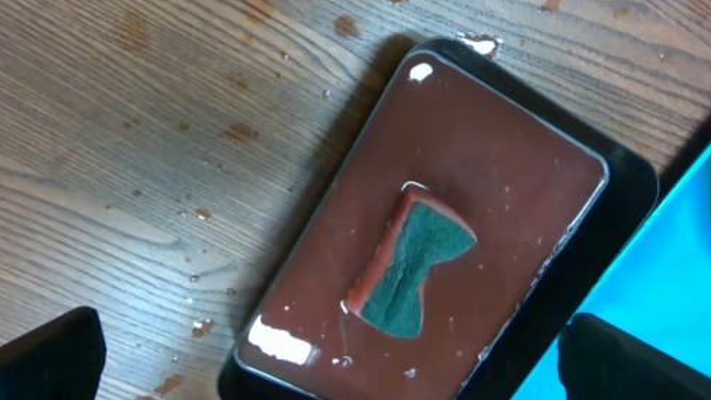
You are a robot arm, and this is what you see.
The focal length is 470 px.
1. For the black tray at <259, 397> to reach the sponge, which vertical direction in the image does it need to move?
up
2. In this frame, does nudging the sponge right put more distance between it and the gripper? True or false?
True.
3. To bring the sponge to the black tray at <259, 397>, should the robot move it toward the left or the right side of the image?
left
